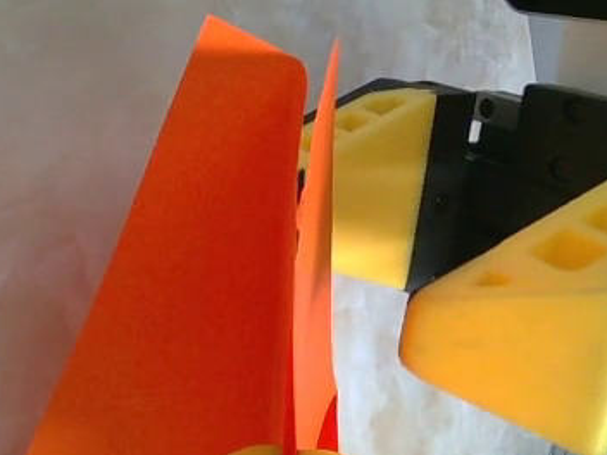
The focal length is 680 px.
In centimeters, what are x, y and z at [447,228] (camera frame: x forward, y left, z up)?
(19.9, -4.2, 0.0)

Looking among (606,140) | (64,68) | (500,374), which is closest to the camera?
(500,374)

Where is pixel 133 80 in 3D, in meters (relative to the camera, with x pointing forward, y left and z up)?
(0.153, 0.038, 0.033)

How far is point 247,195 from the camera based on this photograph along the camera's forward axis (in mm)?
117

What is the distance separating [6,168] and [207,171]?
1.51 inches

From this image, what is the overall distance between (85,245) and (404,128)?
0.280 feet

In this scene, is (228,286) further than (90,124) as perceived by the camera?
No

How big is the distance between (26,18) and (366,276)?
0.106 metres

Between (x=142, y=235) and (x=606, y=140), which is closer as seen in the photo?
(x=142, y=235)

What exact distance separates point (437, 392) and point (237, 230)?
0.216 meters

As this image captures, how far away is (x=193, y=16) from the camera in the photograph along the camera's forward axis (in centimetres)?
17.3

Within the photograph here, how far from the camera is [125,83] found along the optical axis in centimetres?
15.0

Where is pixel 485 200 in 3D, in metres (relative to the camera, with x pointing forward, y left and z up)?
(0.196, -0.052, 0.008)

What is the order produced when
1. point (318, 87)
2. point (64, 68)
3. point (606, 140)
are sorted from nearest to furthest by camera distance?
point (64, 68), point (606, 140), point (318, 87)

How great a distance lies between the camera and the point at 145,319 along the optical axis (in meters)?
0.114

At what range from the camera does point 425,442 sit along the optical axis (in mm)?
290

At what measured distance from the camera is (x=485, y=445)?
364 millimetres

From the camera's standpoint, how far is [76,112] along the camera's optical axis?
0.453ft

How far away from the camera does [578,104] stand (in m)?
0.169

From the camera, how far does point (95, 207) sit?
0.141m

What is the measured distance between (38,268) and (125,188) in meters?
0.029

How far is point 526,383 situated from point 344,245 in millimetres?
74

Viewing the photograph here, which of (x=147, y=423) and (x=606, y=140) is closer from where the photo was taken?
(x=147, y=423)
